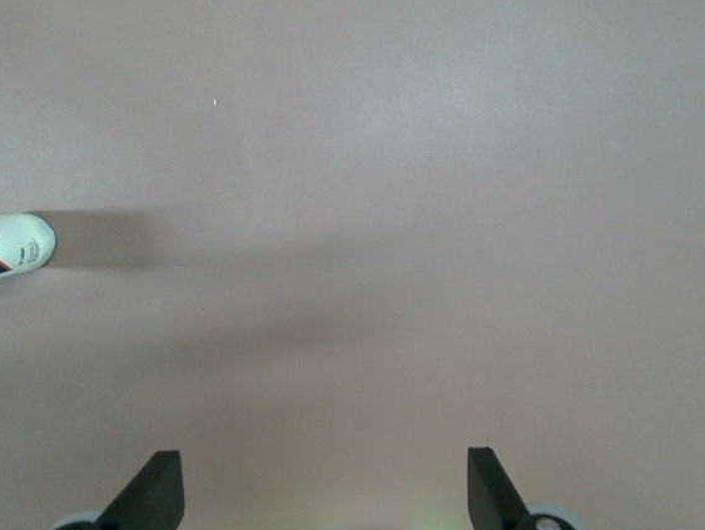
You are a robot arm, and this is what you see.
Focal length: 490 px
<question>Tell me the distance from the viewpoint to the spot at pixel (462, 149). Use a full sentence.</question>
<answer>From the lens, the spot at pixel (462, 149) is about 0.593 m away.</answer>
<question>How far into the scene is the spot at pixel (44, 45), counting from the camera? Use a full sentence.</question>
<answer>The distance between the camera and the spot at pixel (44, 45) comes out to 0.579 m.</answer>
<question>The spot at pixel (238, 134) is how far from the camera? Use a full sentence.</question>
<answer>Looking through the camera, the spot at pixel (238, 134) is about 0.594 m away.</answer>
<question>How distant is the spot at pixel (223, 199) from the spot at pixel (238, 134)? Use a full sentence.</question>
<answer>The spot at pixel (238, 134) and the spot at pixel (223, 199) are 0.082 m apart.</answer>
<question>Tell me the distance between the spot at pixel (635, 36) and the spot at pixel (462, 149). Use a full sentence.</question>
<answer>Between the spot at pixel (635, 36) and the spot at pixel (462, 149), the distance is 0.234 m.</answer>
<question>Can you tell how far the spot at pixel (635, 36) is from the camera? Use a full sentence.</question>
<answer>Looking through the camera, the spot at pixel (635, 36) is about 0.565 m away.</answer>
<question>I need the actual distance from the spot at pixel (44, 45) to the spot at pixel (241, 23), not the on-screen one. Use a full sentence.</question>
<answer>Measured point to point, the spot at pixel (44, 45) and the spot at pixel (241, 23) are 0.235 m apart.</answer>
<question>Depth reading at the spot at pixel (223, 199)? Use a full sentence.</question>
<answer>From the lens, the spot at pixel (223, 199) is about 0.610 m away.</answer>
